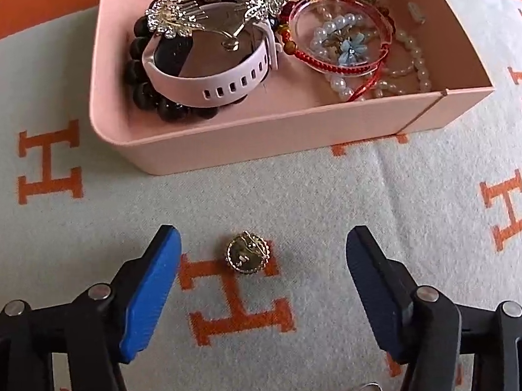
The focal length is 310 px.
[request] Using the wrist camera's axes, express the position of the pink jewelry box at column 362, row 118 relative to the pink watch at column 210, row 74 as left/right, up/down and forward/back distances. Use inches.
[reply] 2.5 inches right, 0.7 inches down, 0.1 inches forward
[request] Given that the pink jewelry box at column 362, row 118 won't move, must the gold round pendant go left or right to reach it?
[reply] Right
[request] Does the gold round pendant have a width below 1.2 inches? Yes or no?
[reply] Yes
